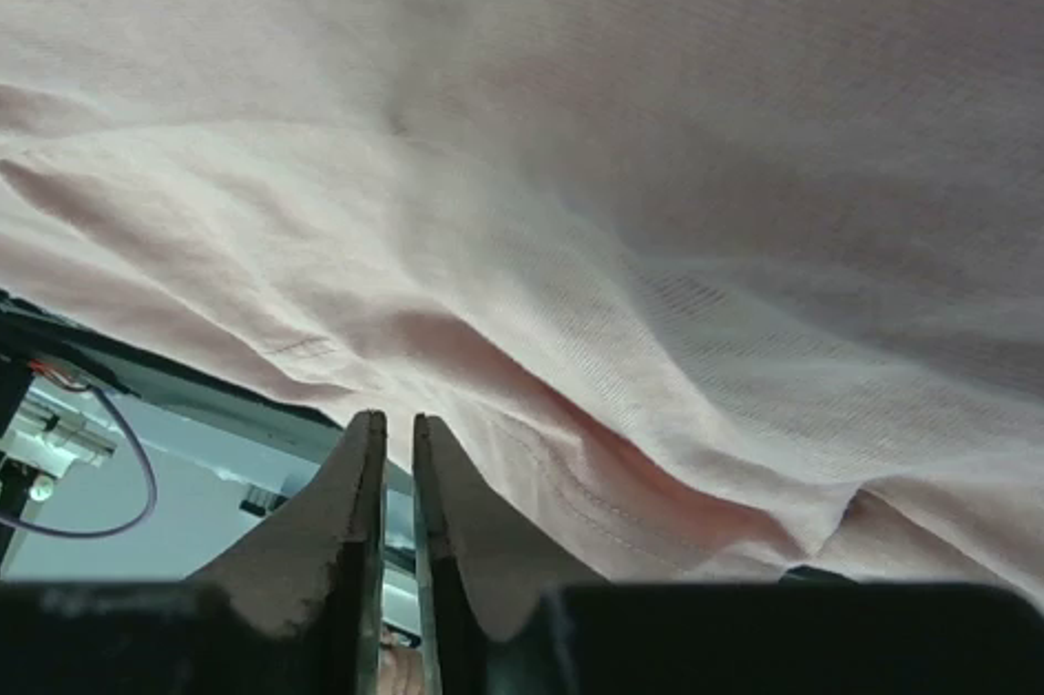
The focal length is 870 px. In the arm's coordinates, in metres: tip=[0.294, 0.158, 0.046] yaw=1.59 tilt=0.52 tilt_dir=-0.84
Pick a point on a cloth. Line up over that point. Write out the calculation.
Cloth: at (631, 127)
Where the gripper would land: (456, 290)
Gap right in the image ≈ 0.017 m
Gap up in the image ≈ 0.076 m
Image right, in the arm's axes = (cos(yaw), sin(yaw)) = (cos(1.59), sin(1.59)) = (-0.019, 1.000)
Image up, in the arm's axes = (-sin(yaw), cos(yaw)) = (-1.000, -0.019)
Move = gap right · image right + gap up · image up = 0.017 · (-0.019, 1.000) + 0.076 · (-1.000, -0.019) = (-0.076, 0.016) m
Target = tip + move = (0.294, 0.158) + (-0.076, 0.016) = (0.218, 0.174) m
Length of the move = √((-0.076)² + 0.016²) = 0.078 m
Lined up before moving (within 0.02 m)? 0.078 ≥ 0.02, so no
